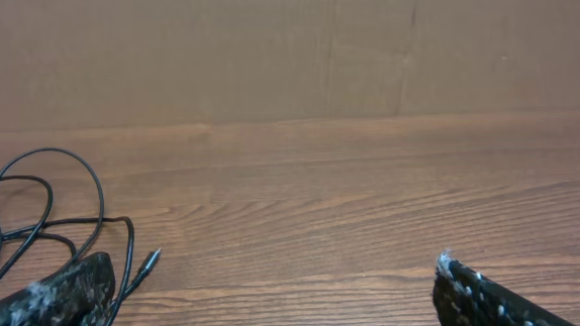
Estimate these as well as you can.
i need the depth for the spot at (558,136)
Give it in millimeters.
580mm
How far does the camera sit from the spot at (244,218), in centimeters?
37.9cm
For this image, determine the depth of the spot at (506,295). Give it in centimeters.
7.2cm
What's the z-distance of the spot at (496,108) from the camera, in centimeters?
68.8cm
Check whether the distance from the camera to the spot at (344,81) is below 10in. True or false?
False
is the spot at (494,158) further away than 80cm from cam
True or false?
False
